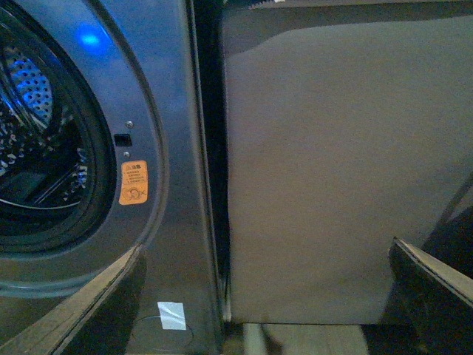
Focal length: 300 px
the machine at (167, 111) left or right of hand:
left
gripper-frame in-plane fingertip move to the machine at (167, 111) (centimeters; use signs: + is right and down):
-8, 2
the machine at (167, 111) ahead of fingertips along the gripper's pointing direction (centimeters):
23
